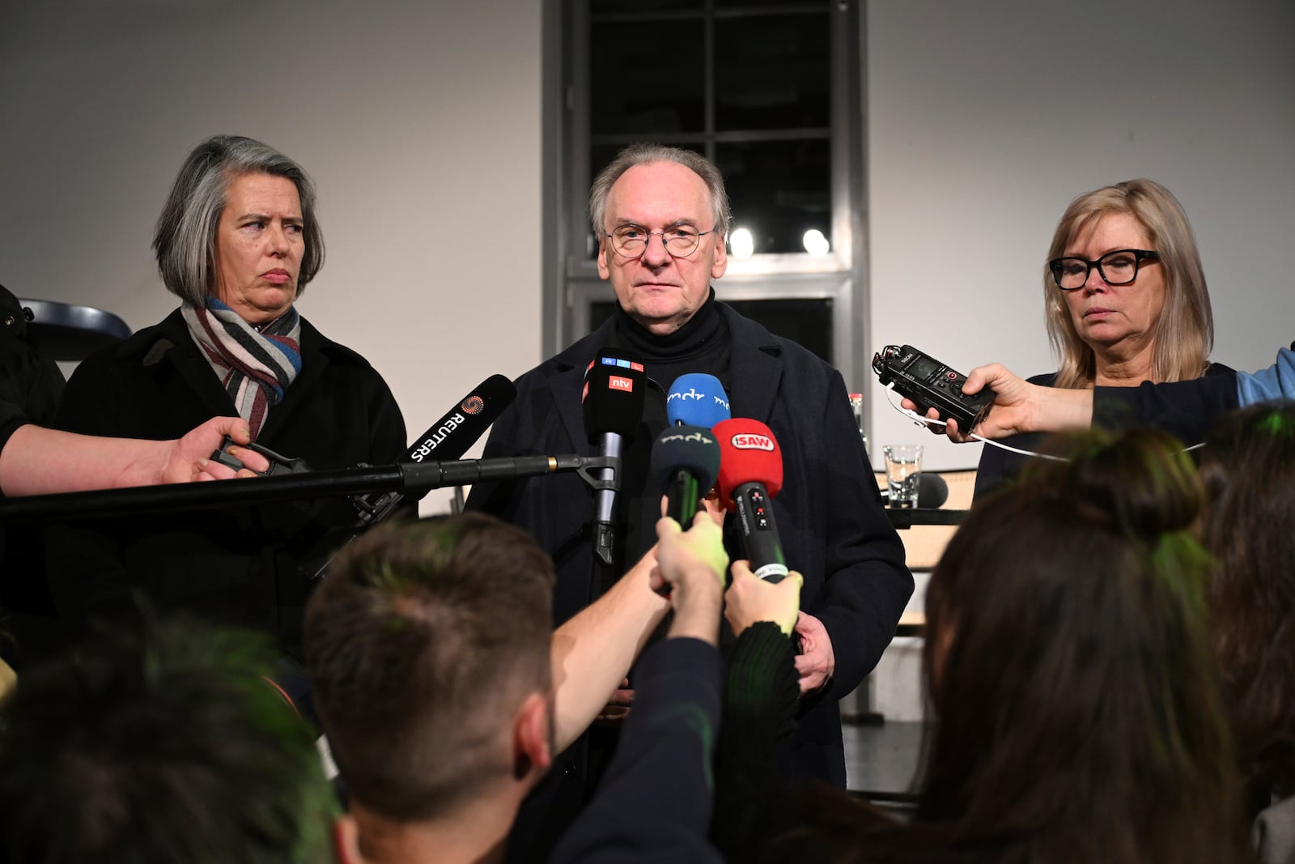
check: width of the microphone windscreen at column 464, row 423 < 7 centimetres? Reply YES or NO.
YES.
wondering how long the black microphone at column 612, row 432 is
Round it. Say it as you would aloud.
Twenty-five centimetres.
need width of the red microphone at column 753, row 490
Round it. Say it as you would aloud.
Seven centimetres.
What's the grasp width for the black microphone at column 612, row 432? Round it. Say it as you would aloud.
Five centimetres.
The microphone windscreen at column 464, row 423 and the woman's striped scarf: which one is nearer to the camera?
The microphone windscreen.
Which would the camera see as farther away: the white cable or the black microphone at column 612, row 432?
The white cable.
